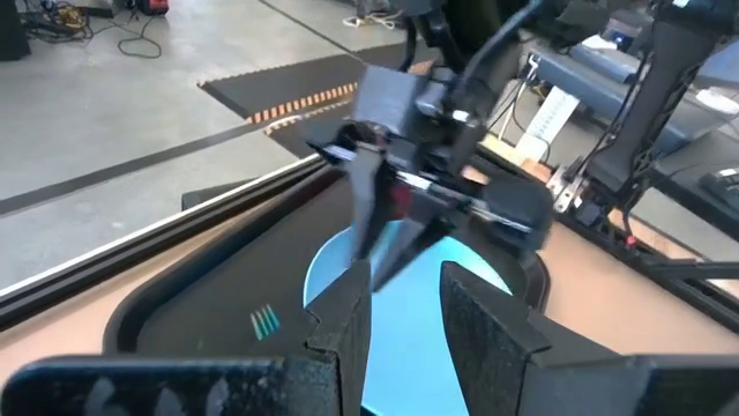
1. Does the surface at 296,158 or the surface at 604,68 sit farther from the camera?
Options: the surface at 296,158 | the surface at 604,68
the surface at 296,158
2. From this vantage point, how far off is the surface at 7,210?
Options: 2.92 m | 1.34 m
1.34 m
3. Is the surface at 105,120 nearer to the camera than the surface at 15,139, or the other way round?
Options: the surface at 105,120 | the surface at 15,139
the surface at 15,139
